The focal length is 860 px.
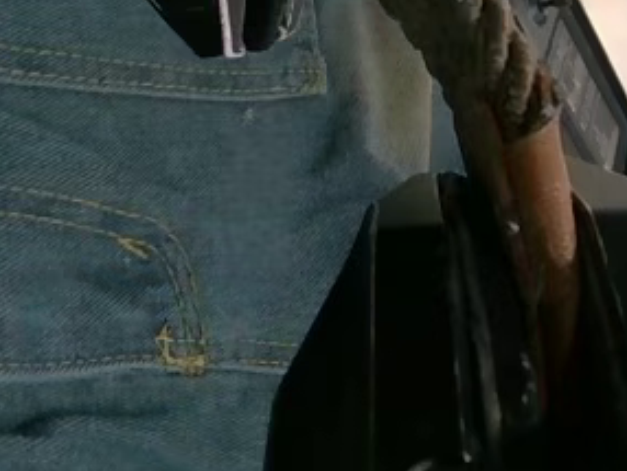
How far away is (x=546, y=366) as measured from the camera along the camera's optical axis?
0.07m

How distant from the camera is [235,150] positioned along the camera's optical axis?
0.27 meters

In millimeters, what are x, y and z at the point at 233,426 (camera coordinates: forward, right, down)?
(245, -21, 52)

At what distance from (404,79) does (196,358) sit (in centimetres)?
14.3

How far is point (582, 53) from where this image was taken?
1.663 ft

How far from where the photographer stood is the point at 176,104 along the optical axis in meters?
0.25

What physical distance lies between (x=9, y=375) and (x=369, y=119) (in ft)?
0.51

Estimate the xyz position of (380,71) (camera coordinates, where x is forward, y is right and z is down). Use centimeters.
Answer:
(31.9, 2.5, -6.2)

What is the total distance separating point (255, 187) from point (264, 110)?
0.088ft

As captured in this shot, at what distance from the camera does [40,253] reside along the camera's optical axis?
210 mm

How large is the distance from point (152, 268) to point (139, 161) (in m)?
0.03

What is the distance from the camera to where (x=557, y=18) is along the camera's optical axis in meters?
0.48

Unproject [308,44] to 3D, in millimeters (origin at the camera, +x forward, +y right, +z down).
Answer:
(298, -2, -66)

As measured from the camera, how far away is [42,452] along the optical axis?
20.2 centimetres

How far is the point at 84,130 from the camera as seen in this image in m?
0.23

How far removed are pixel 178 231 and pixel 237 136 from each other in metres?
0.04

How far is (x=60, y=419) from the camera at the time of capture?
0.21 m

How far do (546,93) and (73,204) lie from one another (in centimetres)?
17.4
